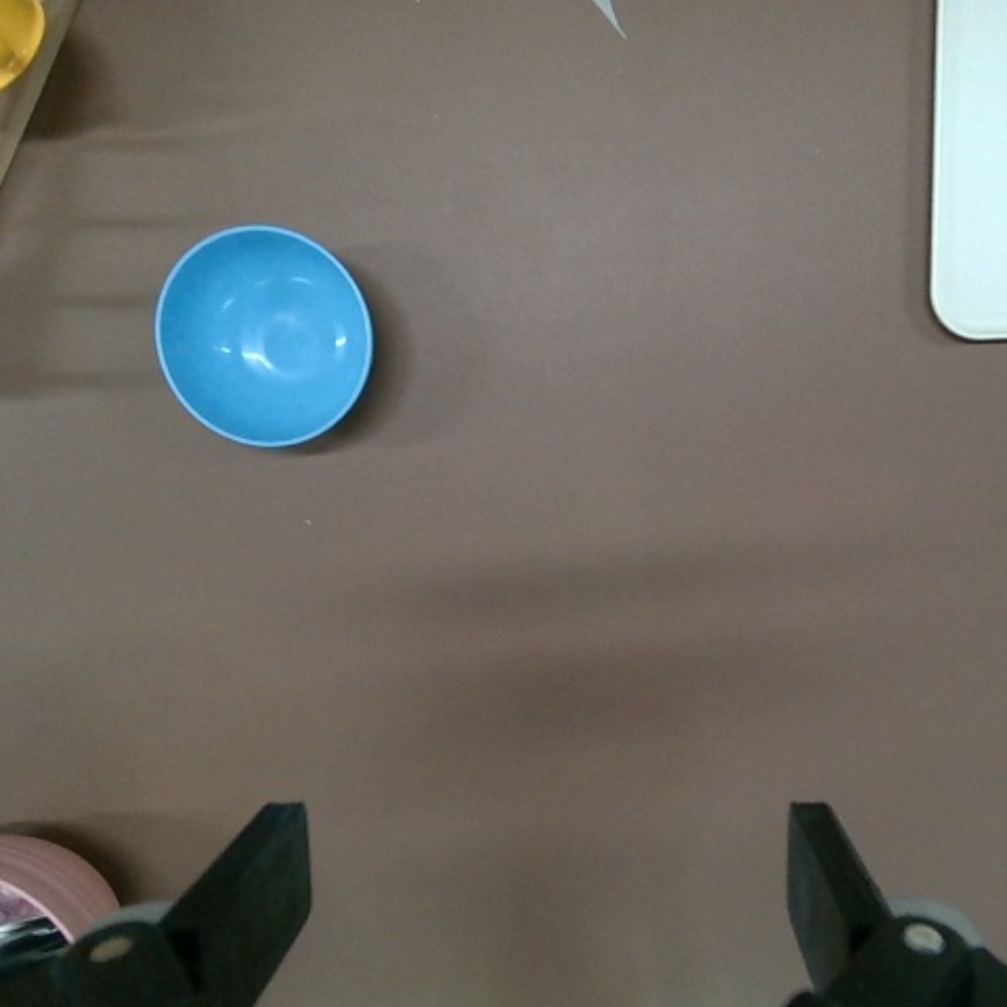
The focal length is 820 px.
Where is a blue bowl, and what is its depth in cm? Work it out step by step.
Pixel: (263, 315)
Opposite edges: (264, 227), (264, 445)
Apparent span = 445 - 227 = 218 px
Actual span ≈ 13.5 cm
Depth = focal length * actual span / apparent span = 820 * 13.5 / 218 = 50.8 cm
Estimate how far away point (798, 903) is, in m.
0.143
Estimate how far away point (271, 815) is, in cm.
14.5
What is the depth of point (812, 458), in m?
0.564
